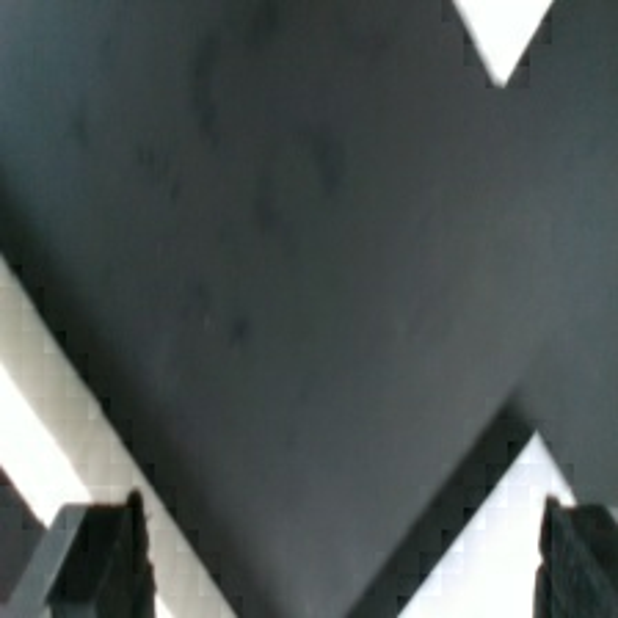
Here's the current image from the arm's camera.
A string stretched from the spot at pixel [520, 343] to the spot at pixel [227, 144] would measure 14.5 centimeters.
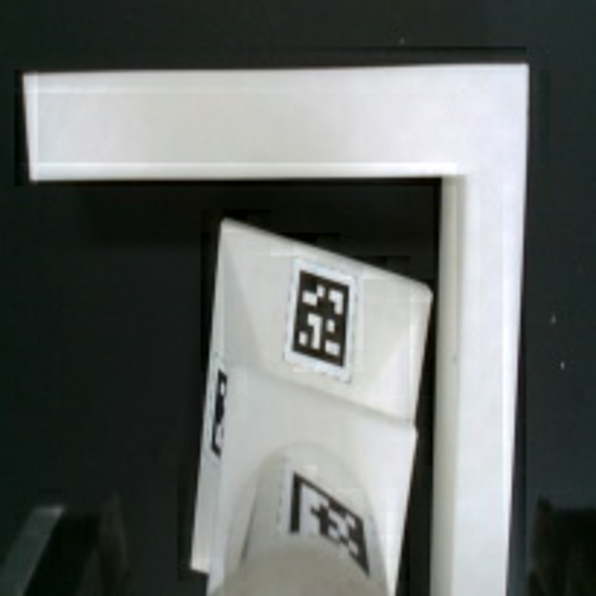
A string stretched from the spot at pixel [219, 91] to the spot at pixel [231, 478] would measure 7.3 centimeters.
